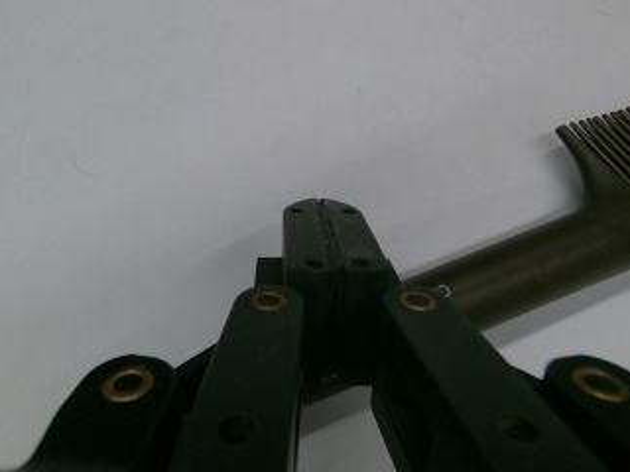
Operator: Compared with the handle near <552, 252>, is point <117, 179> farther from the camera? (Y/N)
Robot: Y
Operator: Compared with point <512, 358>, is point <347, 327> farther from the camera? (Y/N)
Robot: N
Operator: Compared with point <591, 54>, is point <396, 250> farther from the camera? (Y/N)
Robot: N
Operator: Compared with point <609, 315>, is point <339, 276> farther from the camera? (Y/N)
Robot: N
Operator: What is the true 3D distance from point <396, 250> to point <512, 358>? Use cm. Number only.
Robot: 4
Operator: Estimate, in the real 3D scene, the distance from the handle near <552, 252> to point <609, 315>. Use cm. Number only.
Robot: 3
